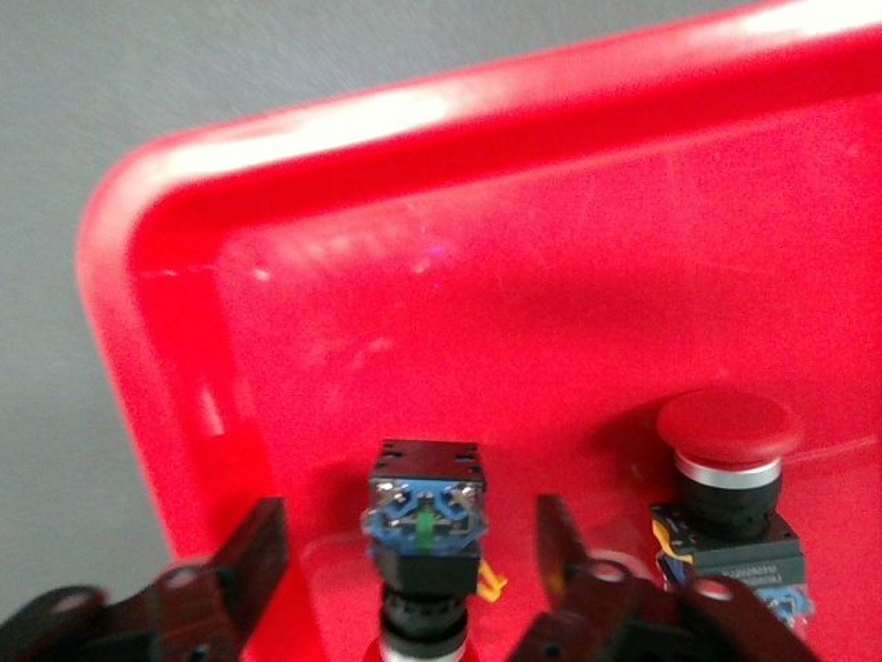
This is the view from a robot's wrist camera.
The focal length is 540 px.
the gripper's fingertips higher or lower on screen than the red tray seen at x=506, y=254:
lower
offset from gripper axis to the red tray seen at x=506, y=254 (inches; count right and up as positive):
(+1.2, +3.4)
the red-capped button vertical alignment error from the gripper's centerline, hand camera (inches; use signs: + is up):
+1.4
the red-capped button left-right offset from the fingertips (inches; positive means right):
+3.7
